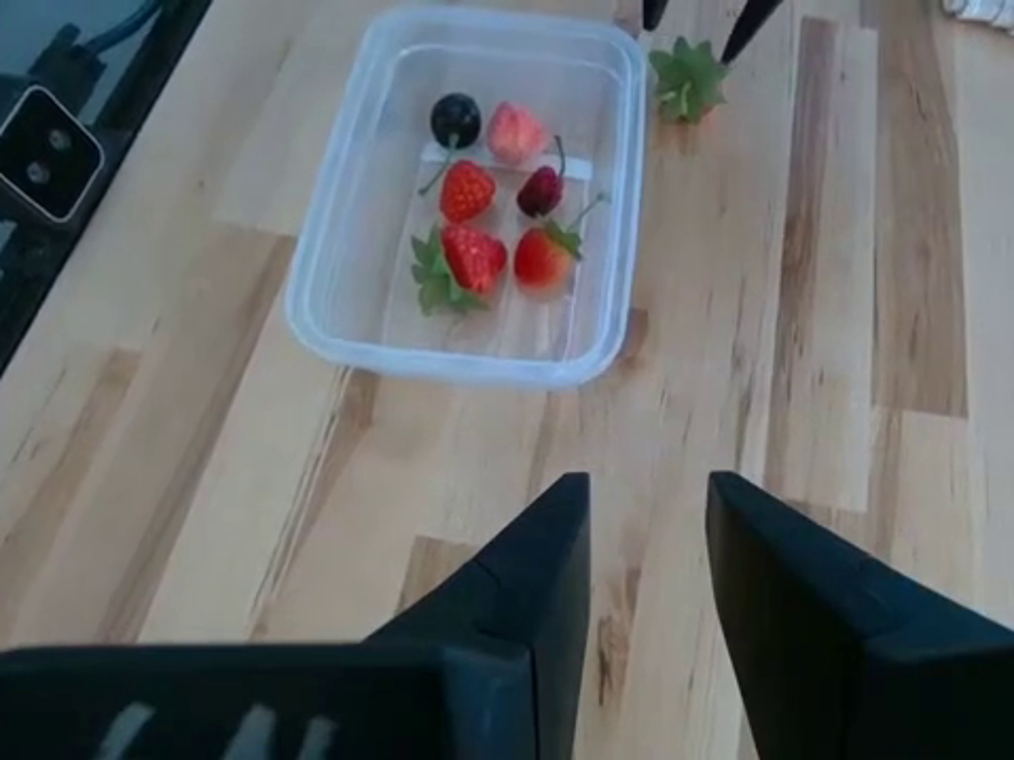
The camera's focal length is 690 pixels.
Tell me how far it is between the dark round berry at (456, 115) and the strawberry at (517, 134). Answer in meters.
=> About 0.030 m apart.
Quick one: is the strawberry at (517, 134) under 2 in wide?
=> Yes
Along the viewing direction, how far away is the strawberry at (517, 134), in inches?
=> It's about 12.5 in away.
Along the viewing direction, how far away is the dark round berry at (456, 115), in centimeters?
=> It's roughly 31.8 cm from the lens.
